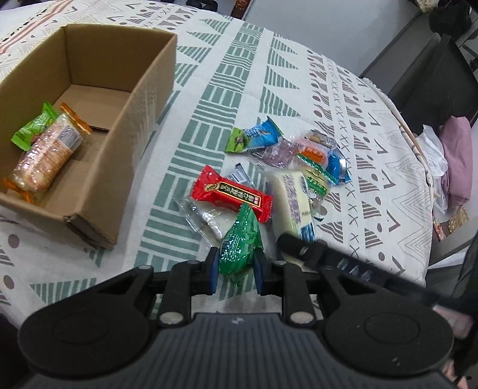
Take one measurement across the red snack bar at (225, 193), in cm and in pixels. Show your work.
Physical span ≈ 6.7 cm
Opposite edges: (197, 180), (270, 215)
Apparent span = sqrt((270 - 197)^2 + (215 - 180)^2) = 81 px
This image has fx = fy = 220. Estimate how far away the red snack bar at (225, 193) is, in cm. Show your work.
Distance from the camera = focal length * physical span / apparent span = 220 * 6.7 / 81 = 18.2 cm
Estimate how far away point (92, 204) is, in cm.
9.9
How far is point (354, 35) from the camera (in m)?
1.011
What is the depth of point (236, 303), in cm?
18.7
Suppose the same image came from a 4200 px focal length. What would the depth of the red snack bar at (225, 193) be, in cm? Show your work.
Distance from the camera = focal length * physical span / apparent span = 4200 * 6.7 / 81 = 347.4 cm
